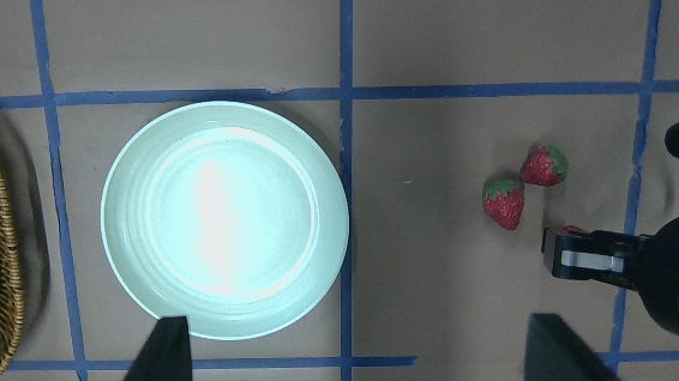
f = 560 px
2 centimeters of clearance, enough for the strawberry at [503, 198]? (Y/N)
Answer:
N
